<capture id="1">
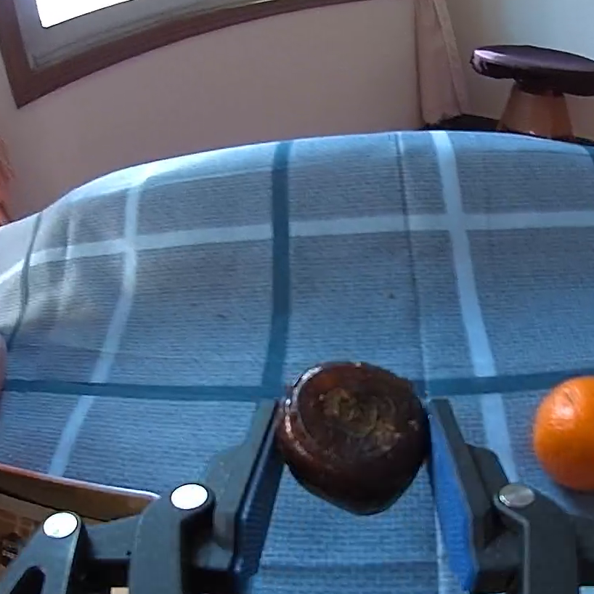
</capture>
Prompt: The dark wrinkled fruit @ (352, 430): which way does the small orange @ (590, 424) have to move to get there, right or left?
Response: Left.

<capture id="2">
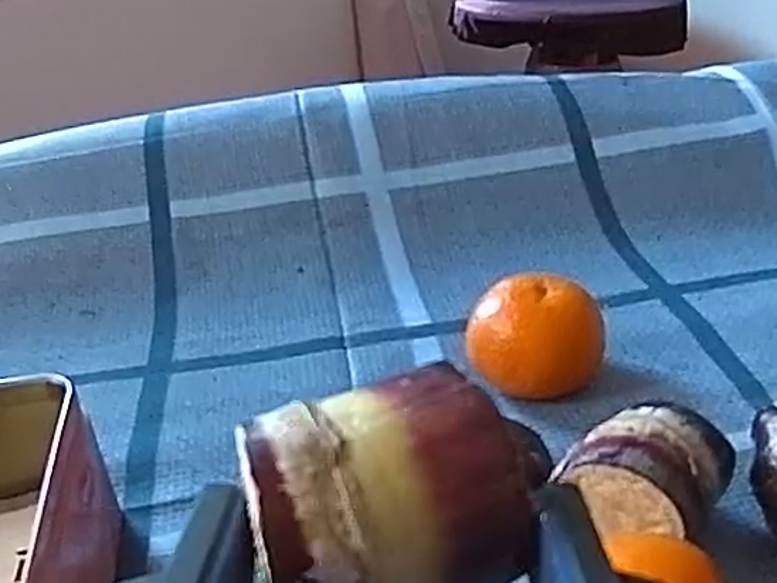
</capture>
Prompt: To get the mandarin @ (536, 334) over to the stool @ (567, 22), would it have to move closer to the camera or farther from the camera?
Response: Farther.

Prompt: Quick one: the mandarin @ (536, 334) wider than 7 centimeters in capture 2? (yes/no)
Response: No.

